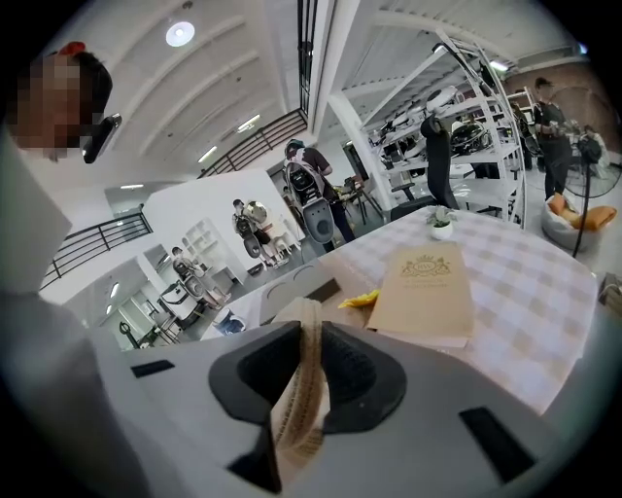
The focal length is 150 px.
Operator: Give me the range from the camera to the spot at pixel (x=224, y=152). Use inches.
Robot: 214.6 in from the camera.
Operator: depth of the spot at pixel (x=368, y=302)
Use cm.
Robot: Roughly 26.3 cm from the viewpoint.
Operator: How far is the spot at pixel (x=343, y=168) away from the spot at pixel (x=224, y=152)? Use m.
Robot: I get 5.454 m.
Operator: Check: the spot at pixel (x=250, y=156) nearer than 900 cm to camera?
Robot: Yes
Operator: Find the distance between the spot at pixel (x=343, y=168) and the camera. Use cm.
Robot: I'd say 507.5 cm.
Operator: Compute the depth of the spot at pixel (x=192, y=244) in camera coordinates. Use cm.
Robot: 314.9 cm, roughly.
